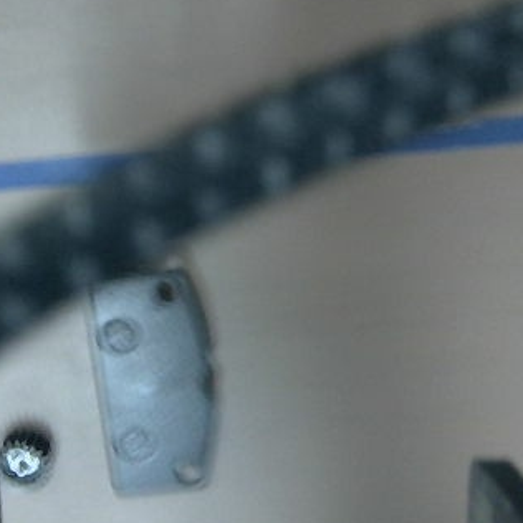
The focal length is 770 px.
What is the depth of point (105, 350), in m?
0.27
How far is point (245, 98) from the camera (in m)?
0.26
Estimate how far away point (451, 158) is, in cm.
26.4
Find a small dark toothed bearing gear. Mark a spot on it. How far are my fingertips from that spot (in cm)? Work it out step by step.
Where the fingertips would meet: at (229, 478), depth ~ 16.0 cm
Small dark toothed bearing gear: at (23, 457), depth ~ 29.1 cm
Forward = object depth - fingertip depth = 29.1 - 16.0 = 13.1 cm
Right of the fingertips ~ -6.8 cm
Down from the fingertips ~ 3.9 cm
Straight-line distance = sqrt(forward**2 + right**2 + down**2) = sqrt(13.1**2 + (-6.8)**2 + 3.9**2) = 15.3 cm
